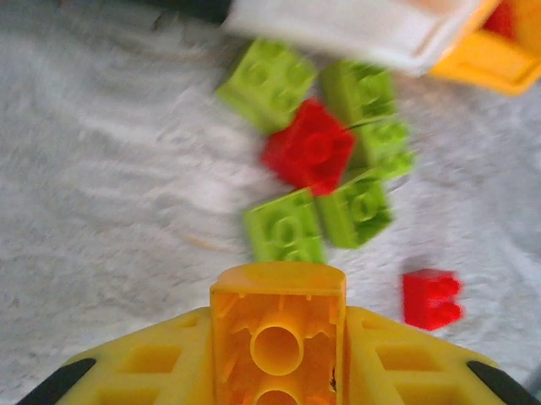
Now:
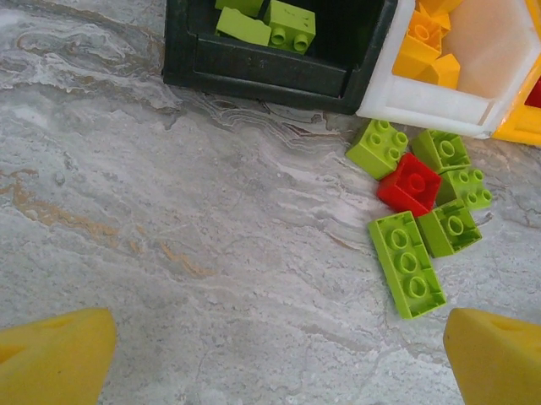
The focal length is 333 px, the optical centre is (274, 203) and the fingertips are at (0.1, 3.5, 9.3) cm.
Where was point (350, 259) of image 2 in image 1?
[213, 265]
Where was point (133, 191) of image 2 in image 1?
out of view
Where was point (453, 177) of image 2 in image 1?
[371, 134]
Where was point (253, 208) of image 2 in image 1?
[24, 205]
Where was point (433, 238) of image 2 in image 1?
[334, 224]
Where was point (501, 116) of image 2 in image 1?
[446, 45]
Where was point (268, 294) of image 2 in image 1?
[62, 349]
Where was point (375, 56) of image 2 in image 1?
out of view
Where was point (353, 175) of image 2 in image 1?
[226, 129]
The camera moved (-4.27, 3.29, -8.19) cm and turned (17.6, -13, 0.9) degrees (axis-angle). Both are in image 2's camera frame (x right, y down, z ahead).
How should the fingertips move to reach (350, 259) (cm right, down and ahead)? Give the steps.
In image 1: (213, 265)
Lens distortion: small
Corrected for the turn = (213, 265) rotated by (-17.6, 13, -0.9) degrees = (289, 380)
Disparity in y = 380 - 259 = 121 px
Pixels from centre = 380 - 203 = 177 px
Depth = (focal length · move down - pixels from centre · move ahead) / disparity = (333 · 3.29 - 177 · (-8.19)) / 121 = (1095.57 - (-1449.63)) / 121 = 2545.2 / 121 = 21.0 cm
Right of the camera = (x - centre x) · depth / focal length = (350 - 274) · 21.0 / 333 = 4.8 cm
Down from the camera = (y - centre y) · depth / focal length = (259 - 203) · 21.0 / 333 = 3.5 cm
From the fingertips = (right, down, depth) - fingertips = (4.8, 3.5, 21.0) - (0.1, 3.5, 9.3) = (4.7, 0.0, 11.7) cm
If I closed now, would that point be between the fingertips? no
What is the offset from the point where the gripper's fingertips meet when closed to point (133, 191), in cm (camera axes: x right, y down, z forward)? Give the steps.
In image 1: out of view, so can't triangulate
Estimated depth ≈ 17.8 cm
Right of the camera = (x - centre x) · depth / focal length = (133 - 274) · 17.8 / 333 = -7.5 cm
Down from the camera = (y - centre y) · depth / focal length = (191 - 203) · 17.8 / 333 = -0.6 cm
From the fingertips = (right, down, depth) - fingertips = (-7.5, -0.6, 17.8) - (0.1, 3.5, 9.3) = (-7.6, -4.1, 8.5) cm
If I closed now, would that point be between the fingertips? no
